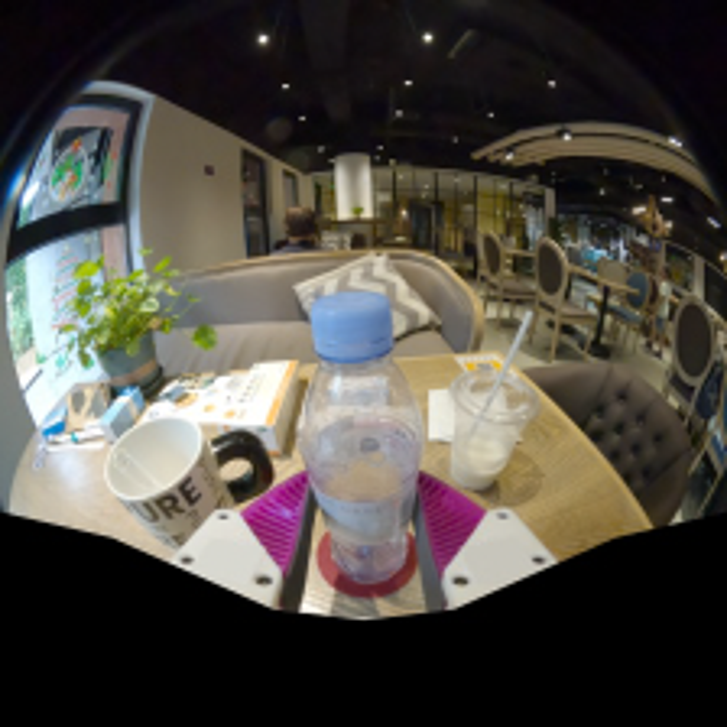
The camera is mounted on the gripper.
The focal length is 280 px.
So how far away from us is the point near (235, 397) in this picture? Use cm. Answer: 35 cm.
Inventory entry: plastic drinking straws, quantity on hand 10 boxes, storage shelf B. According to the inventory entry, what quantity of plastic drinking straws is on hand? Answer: The quantity on hand is 10 boxes.
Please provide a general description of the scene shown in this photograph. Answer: The photograph shows a wide-angle view of a café-like interior with a dark ceiling, small spotlights, a grey sofa and several chairs. In the foreground, a gripper is positioned around a plastic bottle on a wooden table. A mug, a plastic cup with a straw, a potted plant and a box are also on the table.
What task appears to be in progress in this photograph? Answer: Grasping a plastic bottle
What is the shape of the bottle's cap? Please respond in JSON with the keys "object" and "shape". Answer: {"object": "bottle cap", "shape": "cylindrical"}
